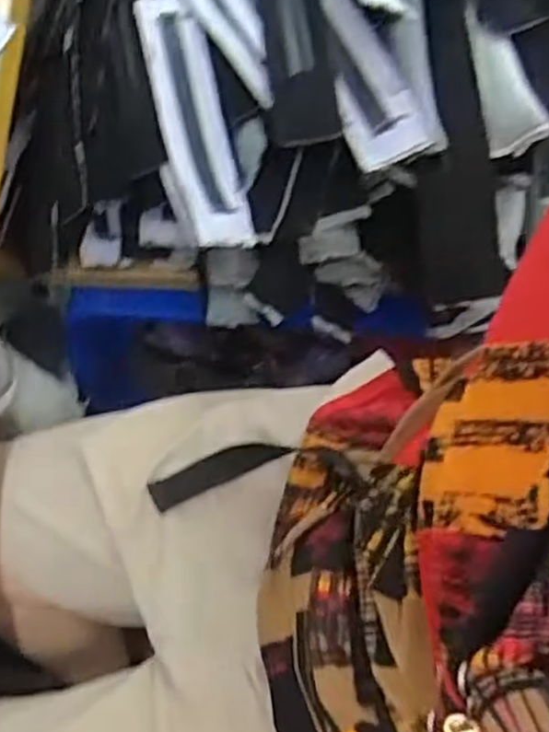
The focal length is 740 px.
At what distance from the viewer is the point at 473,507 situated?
0.932 ft

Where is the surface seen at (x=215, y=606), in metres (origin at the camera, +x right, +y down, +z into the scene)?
(-0.047, 0.173, 0.521)

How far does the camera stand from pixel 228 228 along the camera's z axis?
56.6cm

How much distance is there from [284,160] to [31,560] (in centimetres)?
36.0

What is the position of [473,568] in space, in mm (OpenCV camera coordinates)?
(69, 75, 285)

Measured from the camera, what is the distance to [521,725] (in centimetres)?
22.4

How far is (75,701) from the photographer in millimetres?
501

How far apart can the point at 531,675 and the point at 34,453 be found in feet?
1.381

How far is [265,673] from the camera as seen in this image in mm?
483

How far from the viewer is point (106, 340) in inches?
38.57

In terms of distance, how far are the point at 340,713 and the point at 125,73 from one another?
1.777ft

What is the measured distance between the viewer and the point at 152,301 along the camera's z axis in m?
0.734

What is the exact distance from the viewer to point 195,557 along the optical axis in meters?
0.525

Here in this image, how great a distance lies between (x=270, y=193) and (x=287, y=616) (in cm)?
31.2

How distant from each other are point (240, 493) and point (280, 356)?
566 mm

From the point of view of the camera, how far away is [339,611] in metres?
0.426

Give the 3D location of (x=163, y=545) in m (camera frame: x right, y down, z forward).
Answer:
(-0.084, 0.131, 0.525)
